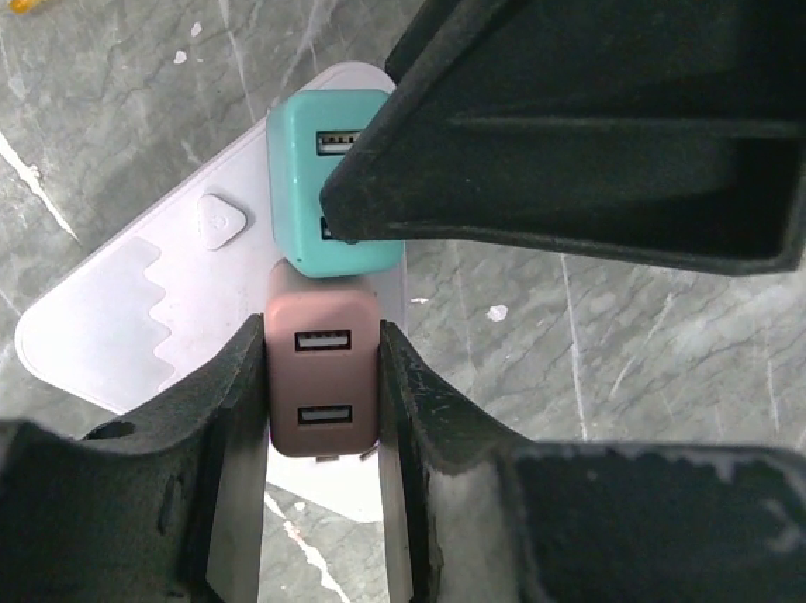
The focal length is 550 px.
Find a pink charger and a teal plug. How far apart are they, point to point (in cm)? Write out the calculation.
Pink charger: at (322, 322), depth: about 12.3 cm
Teal plug: at (314, 128), depth: about 11.3 cm
Offset in the image plane: about 4.1 cm
Depth offset = 12.3 - 11.3 = 1.0 cm
Total distance = sqrt(offset in the image plane^2 + depth offset^2) = sqrt(4.1^2 + 1.0^2) = 4.2 cm
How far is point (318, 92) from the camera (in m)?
0.113
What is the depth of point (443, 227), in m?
0.108
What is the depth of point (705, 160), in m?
0.086
